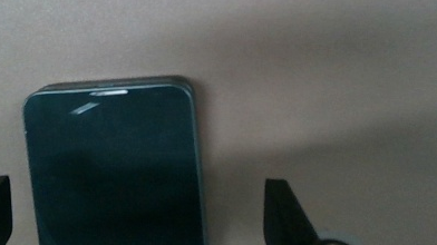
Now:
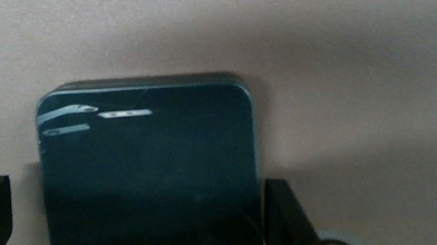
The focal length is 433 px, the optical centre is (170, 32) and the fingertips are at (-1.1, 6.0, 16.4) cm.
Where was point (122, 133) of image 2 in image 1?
[92, 126]
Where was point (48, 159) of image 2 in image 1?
[33, 147]
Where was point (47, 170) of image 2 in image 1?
[32, 157]
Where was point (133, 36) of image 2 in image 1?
[103, 46]
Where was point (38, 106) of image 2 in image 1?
[24, 103]
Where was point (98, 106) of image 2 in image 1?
[73, 104]
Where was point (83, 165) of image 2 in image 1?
[61, 152]
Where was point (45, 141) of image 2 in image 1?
[30, 132]
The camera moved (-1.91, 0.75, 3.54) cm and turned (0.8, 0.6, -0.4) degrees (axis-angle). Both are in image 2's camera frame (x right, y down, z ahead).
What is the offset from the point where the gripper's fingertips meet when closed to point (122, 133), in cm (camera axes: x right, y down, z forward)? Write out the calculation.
Match in image 1: (92, 126)
Lens distortion: small
Without the rotation = (92, 126) rotated by (-0.8, -0.6, 0.4) degrees = (86, 132)
Parallax in x = 86 - 122 = -36 px
Pixels from centre = 86 - 170 = -84 px
Depth = (focal length * move right - pixels from centre * move ahead) / parallax = (433 * (-1.91) - (-84) * 3.54) / (-36) = (-827.03 - (-297.36)) / (-36) = -529.67 / (-36) = 14.7 cm
Right of the camera = (x - centre x) * depth / focal length = (122 - 170) * 14.7 / 433 = -1.6 cm
Down from the camera = (y - centre y) * depth / focal length = (133 - 32) * 14.7 / 433 = 3.4 cm
From the fingertips = (right, down, depth) - fingertips = (-1.6, 3.4, 14.7) - (-1.1, 6.0, 16.4) = (-0.5, -2.6, -1.7) cm
Would closing now pinch that exact spot? no
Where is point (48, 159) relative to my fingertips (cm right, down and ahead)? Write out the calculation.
Match in image 1: (33, 147)
Lens distortion: small
Without the rotation = (33, 147) rotated by (-0.8, -0.6, 0.4) degrees = (27, 153)
Parallax in x = 27 - 48 = -21 px
Pixels from centre = 27 - 170 = -143 px
Depth = (focal length * move right - pixels from centre * move ahead) / parallax = (433 * (-1.91) - (-143) * 3.54) / (-21) = (-827.03 - (-506.22)) / (-21) = -320.81 / (-21) = 15.3 cm
Right of the camera = (x - centre x) * depth / focal length = (48 - 170) * 15.3 / 433 = -4.3 cm
Down from the camera = (y - centre y) * depth / focal length = (159 - 32) * 15.3 / 433 = 4.5 cm
From the fingertips = (right, down, depth) - fingertips = (-4.3, 4.5, 15.3) - (-1.1, 6.0, 16.4) = (-3.2, -1.5, -1.1) cm
Would closing now pinch that exact spot? maybe
